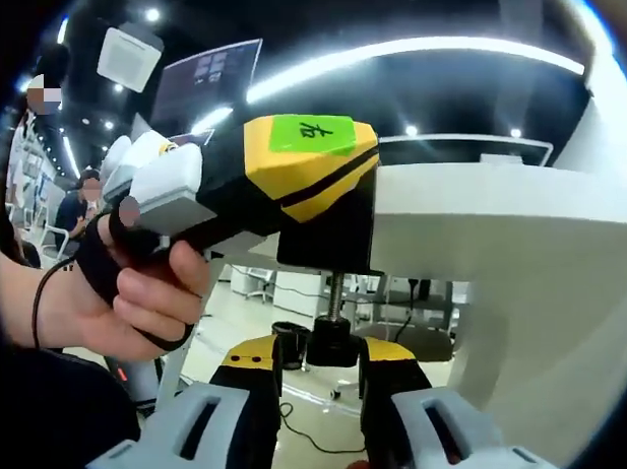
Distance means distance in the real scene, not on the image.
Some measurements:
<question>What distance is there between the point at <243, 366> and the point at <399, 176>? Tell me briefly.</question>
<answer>It comes to 0.106 m.</answer>
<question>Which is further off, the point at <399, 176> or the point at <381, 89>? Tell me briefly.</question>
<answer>I think the point at <381, 89>.</answer>
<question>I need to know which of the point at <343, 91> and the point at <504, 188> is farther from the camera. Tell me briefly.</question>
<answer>I think the point at <343, 91>.</answer>
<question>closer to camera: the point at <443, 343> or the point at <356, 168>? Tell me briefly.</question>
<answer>It looks like the point at <356, 168> is nearer.</answer>
